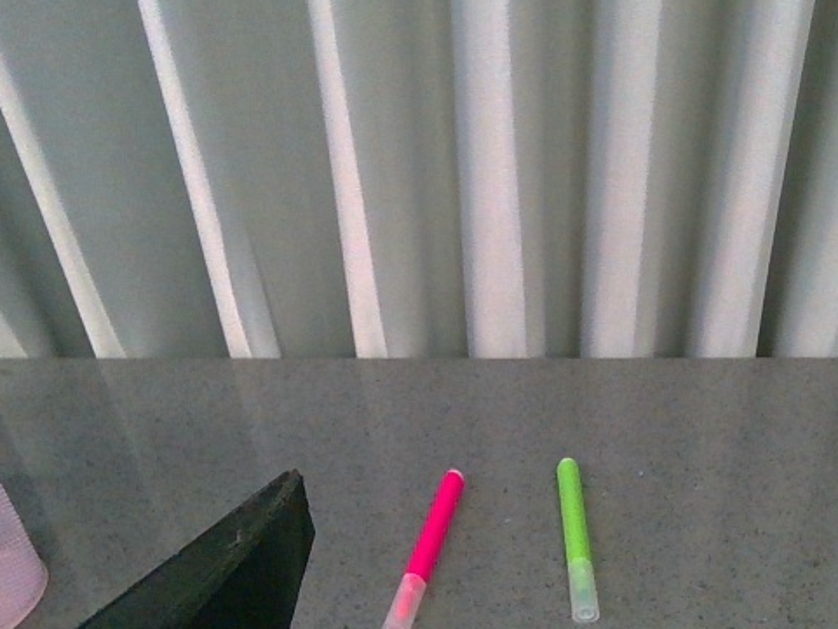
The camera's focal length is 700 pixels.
The pink pen at (422, 565): how far in front of the fingers, along the direction the hand points? Tell me briefly.
Answer:
Something like 222 mm.
Checking alignment with the pink pen at (422, 565): does the arm go left or right? Answer in a sentence.
Answer:
I'd say left.
how much further forward from fingertips to the green marker at (581, 570)
Tell me briefly.
Answer:
Something like 220 mm.
